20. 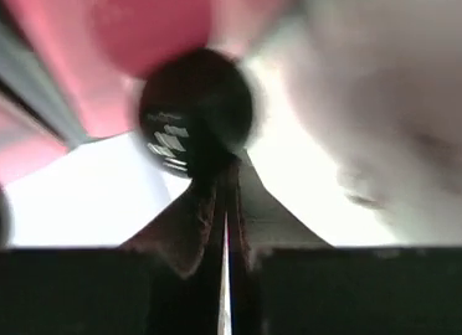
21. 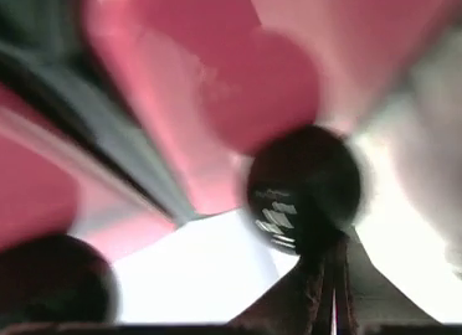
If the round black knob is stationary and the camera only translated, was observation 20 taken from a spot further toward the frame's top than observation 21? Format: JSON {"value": "no"}
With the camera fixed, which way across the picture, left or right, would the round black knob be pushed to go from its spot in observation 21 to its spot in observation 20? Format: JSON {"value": "left"}
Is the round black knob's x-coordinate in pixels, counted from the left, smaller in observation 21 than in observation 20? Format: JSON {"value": "no"}
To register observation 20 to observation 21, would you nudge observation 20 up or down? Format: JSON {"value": "down"}
